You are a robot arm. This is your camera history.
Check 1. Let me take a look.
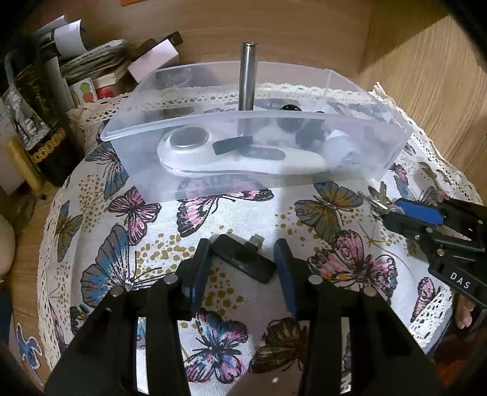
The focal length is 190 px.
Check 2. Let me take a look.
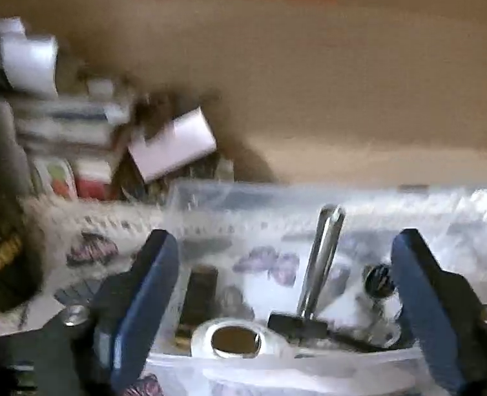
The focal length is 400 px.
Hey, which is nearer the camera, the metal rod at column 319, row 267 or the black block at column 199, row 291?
The metal rod.
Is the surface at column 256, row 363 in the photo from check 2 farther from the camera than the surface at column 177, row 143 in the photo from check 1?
Yep.
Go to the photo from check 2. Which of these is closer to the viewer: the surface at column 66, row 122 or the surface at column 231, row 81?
The surface at column 66, row 122.
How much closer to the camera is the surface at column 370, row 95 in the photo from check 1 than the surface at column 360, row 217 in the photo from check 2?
23.2 centimetres.
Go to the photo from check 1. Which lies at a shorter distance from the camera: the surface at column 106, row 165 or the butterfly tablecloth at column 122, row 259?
The butterfly tablecloth at column 122, row 259.
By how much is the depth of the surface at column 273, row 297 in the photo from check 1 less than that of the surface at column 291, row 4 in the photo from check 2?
23.2 centimetres.
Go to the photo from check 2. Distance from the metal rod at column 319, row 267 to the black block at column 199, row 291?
9.9 centimetres.
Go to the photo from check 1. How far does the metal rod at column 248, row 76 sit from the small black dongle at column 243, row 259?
15.3 centimetres.
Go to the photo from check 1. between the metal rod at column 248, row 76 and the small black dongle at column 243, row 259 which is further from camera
The metal rod.
